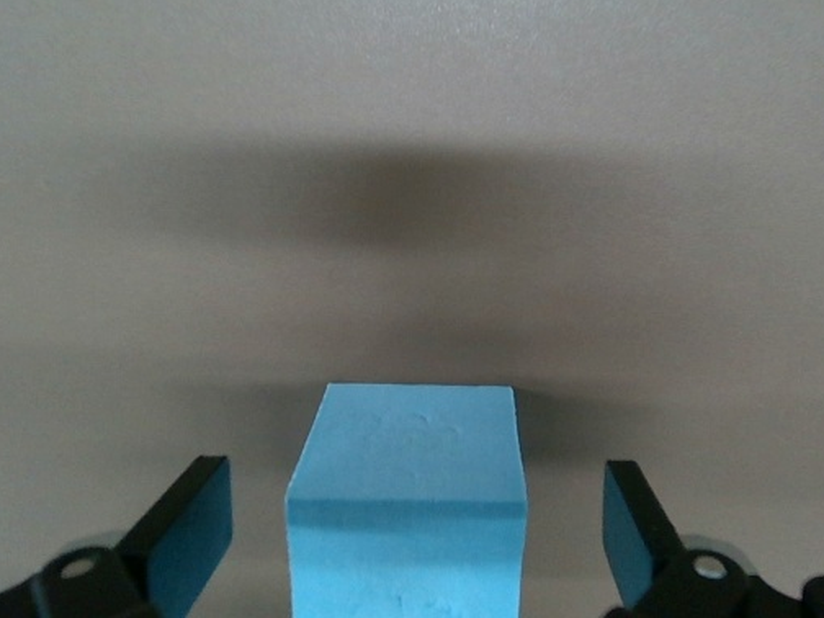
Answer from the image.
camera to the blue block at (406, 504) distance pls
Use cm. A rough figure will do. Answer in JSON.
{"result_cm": 15}
